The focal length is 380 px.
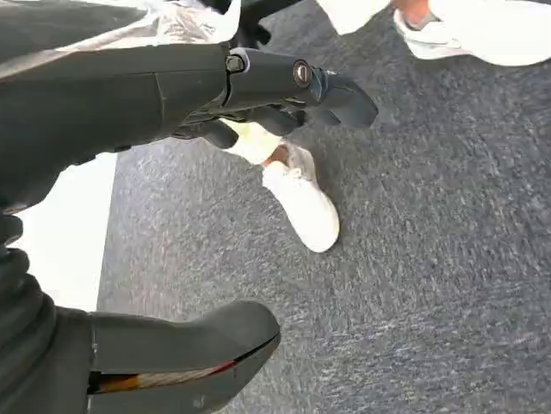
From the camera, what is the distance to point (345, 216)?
2.618 ft

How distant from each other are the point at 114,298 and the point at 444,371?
1.18 m

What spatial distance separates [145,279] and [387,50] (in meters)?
1.01

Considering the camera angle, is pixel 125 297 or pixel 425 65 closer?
pixel 425 65

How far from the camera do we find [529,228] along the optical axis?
1.824 feet

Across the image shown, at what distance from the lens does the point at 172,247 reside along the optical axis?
1215 mm

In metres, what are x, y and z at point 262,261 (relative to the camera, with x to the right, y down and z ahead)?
(-0.033, 0.135, 0.926)

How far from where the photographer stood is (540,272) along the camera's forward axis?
53.1 cm

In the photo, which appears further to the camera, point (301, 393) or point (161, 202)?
point (161, 202)

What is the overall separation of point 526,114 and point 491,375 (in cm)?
41.2

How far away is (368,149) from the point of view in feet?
2.66

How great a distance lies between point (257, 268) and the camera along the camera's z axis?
0.93 m

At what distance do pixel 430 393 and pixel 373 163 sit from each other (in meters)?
0.44

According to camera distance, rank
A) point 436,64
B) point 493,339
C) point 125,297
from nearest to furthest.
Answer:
point 493,339, point 436,64, point 125,297

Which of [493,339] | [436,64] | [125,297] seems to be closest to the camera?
[493,339]

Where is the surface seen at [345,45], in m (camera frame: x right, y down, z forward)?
(0.181, -0.417, 0.966)

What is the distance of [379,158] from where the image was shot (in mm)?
783

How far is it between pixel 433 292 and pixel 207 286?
0.61 m

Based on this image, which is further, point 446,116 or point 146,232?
point 146,232

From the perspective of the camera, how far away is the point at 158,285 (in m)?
1.19

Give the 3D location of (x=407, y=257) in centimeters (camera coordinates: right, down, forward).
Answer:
(23.8, 9.1, 67.4)

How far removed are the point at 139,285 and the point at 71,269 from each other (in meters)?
0.47

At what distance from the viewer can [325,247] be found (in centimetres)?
78.9
